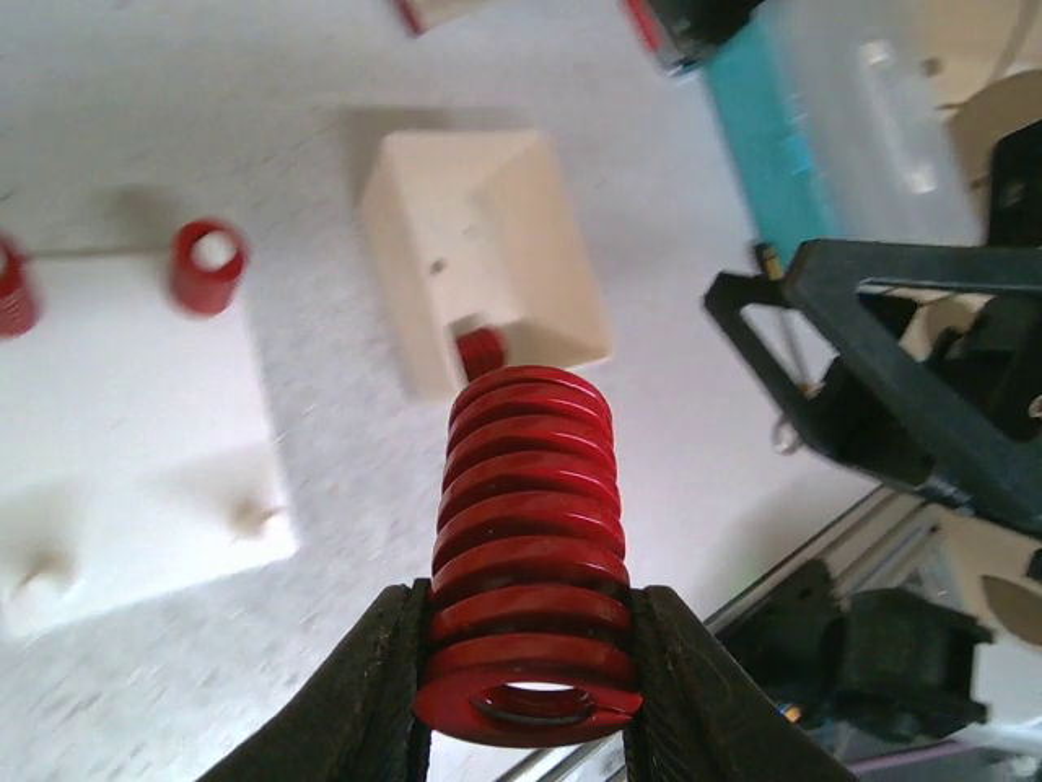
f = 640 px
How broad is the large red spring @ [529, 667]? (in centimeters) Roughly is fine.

3 cm

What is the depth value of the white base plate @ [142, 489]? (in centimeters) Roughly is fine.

29 cm

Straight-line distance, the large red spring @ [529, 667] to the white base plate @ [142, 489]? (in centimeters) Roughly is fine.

28 cm

